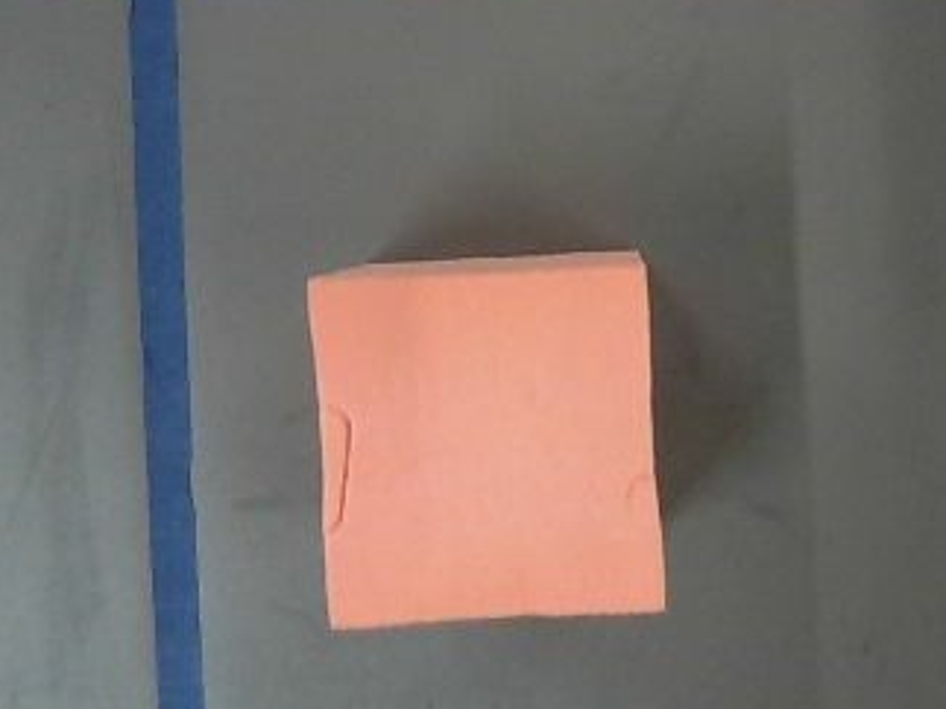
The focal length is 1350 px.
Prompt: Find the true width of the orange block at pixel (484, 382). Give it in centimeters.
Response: 5.8

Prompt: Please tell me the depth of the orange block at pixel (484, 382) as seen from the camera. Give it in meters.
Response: 0.237

